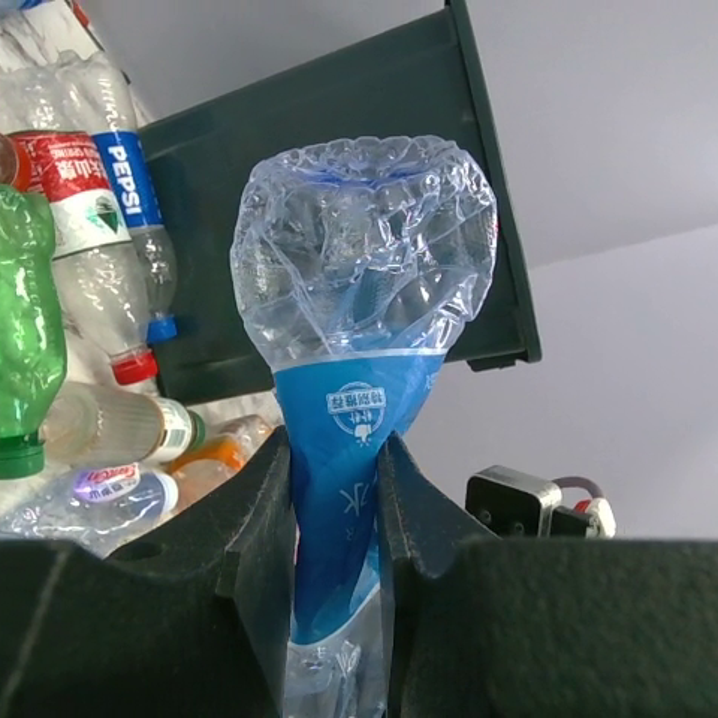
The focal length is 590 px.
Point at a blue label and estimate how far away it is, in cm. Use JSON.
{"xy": [123, 156], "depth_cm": 46.8}
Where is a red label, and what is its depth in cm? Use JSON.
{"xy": [66, 160], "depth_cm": 39.8}
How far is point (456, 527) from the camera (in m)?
0.084
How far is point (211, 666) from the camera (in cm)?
6.2
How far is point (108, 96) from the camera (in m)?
0.471
